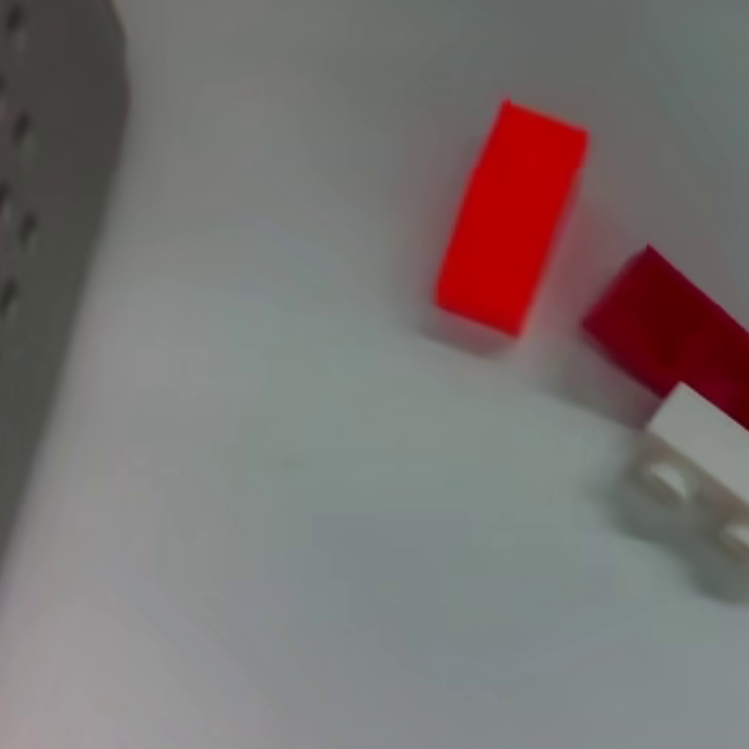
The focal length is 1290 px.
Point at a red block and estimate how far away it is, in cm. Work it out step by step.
Pixel: (522, 181)
Opposite edges: (472, 321), (545, 118)
Size in the image = √((545 − 472)² + (321 − 118)²) = 216 px
True size ≈ 3.5 cm
Distance from the camera = focal length × true size ÷ size in the image = 1290 × 3.5 ÷ 216 = 20.9 cm
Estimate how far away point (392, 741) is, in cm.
20.5
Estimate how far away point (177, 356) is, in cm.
22.0
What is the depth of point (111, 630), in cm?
20.9
